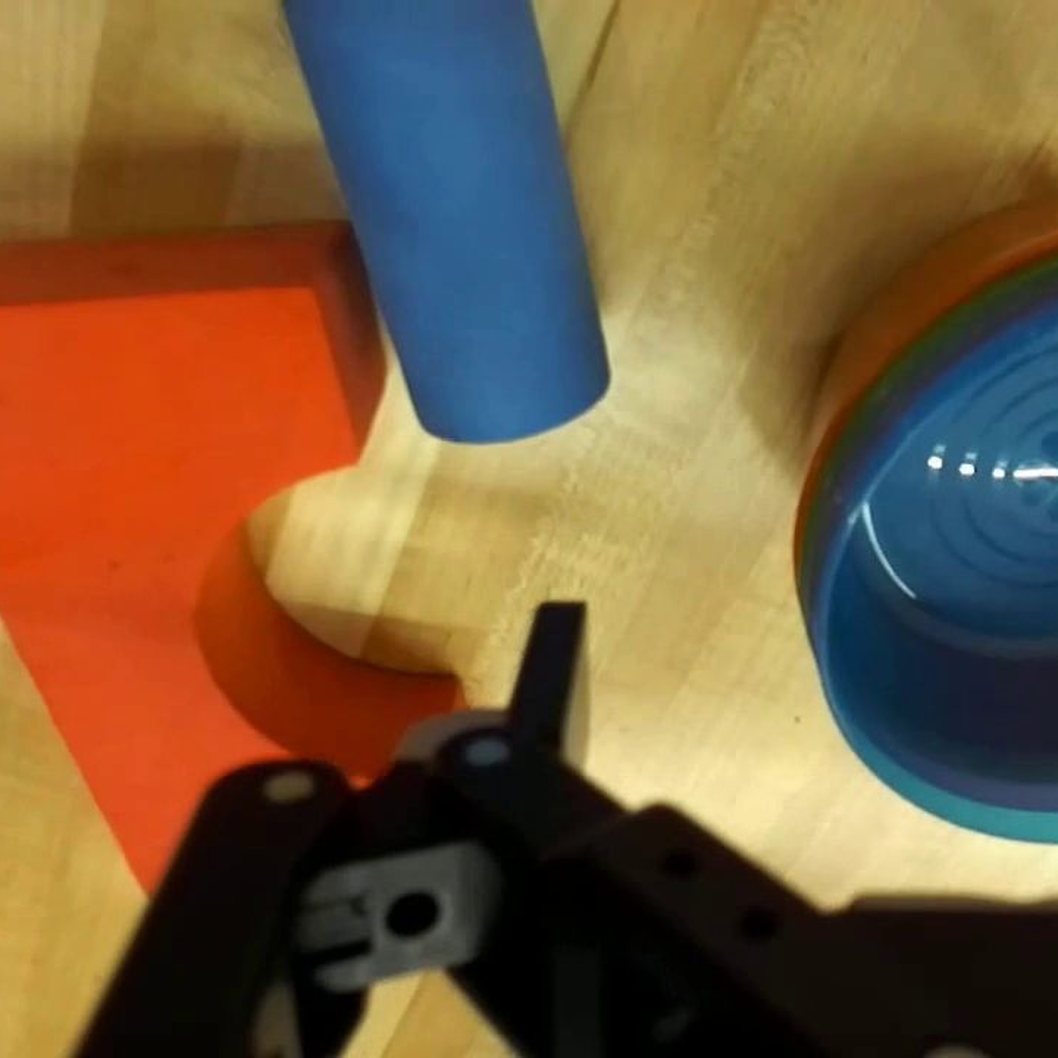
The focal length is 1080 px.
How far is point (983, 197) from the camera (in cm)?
21.5
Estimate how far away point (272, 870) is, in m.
0.09
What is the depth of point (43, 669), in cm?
22.0
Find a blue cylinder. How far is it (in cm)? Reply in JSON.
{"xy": [425, 68], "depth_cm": 16.2}
